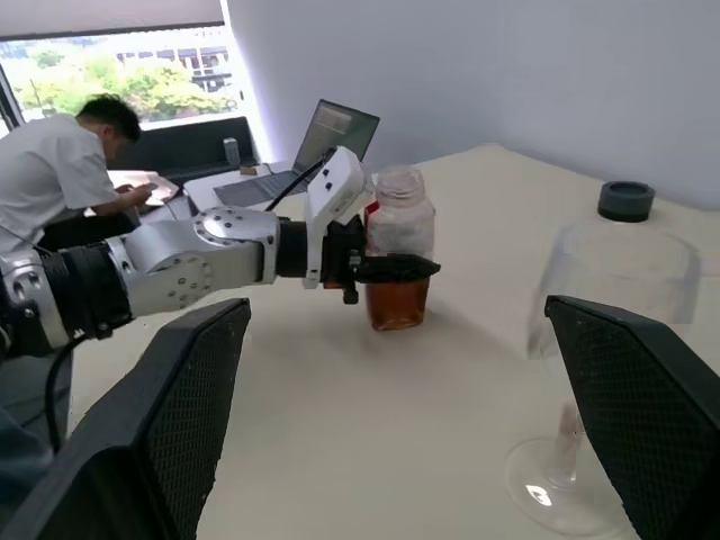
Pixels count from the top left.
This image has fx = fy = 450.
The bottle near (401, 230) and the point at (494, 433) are 6.7 in apart.
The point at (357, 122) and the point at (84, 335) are 35.2 in apart.
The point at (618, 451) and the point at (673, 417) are 0.6 in apart.
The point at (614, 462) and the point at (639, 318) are 1.0 in apart.
